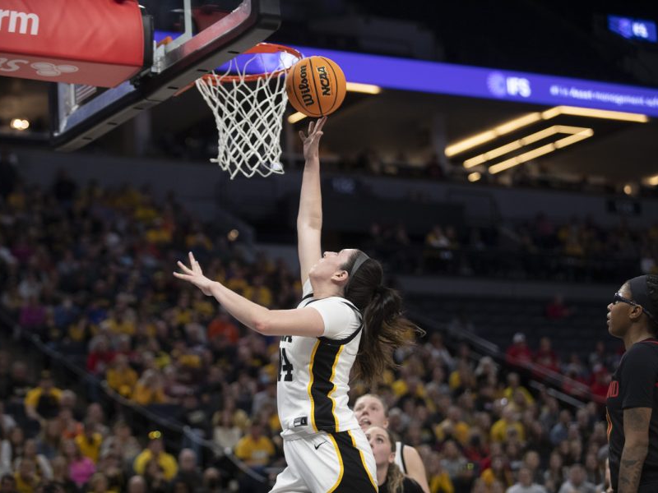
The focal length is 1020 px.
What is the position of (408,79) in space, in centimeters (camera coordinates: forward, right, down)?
(2008, 156, -328)

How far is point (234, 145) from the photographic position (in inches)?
247

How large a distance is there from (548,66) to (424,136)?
5.21m

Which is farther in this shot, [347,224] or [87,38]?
[347,224]

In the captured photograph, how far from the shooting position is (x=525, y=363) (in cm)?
1722

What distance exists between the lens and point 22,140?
21081 millimetres

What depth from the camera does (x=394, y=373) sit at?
15.2 metres

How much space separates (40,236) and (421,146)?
1366cm

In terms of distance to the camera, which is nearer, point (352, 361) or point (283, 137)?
point (352, 361)

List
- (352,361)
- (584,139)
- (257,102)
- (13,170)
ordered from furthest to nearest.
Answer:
(584,139) → (13,170) → (257,102) → (352,361)

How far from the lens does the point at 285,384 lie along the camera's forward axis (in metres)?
4.51

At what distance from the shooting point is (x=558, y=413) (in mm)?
15472

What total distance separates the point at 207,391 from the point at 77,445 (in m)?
2.59

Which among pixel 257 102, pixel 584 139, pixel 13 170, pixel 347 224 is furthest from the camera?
pixel 584 139

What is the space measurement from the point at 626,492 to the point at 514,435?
8629 millimetres

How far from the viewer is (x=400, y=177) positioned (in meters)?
23.1

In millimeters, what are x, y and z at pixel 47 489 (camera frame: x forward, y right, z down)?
(8758, -2416, 2085)

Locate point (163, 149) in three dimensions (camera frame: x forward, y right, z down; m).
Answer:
(21.62, -3.51, -2.04)

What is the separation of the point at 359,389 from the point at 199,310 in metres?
3.66

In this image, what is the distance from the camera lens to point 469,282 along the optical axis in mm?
21905

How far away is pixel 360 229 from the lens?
21.6 metres

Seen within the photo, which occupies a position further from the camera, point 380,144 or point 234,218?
point 380,144

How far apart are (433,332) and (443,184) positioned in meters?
6.01
